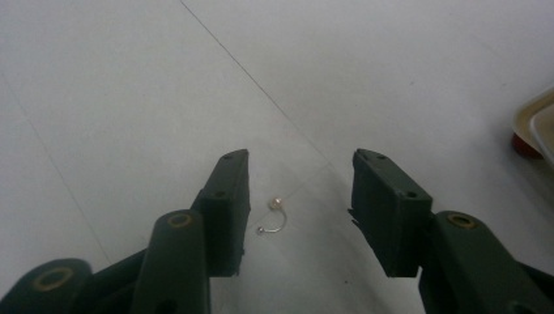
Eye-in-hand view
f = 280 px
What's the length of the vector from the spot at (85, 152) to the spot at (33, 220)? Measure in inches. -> about 1.3 inches
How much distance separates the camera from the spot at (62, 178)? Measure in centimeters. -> about 12.1 centimeters
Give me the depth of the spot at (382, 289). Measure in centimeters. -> about 10.8 centimeters
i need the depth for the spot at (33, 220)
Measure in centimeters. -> about 11.5 centimeters
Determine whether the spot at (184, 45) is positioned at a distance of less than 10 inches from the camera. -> yes
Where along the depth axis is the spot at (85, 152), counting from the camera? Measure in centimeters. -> about 12.5 centimeters
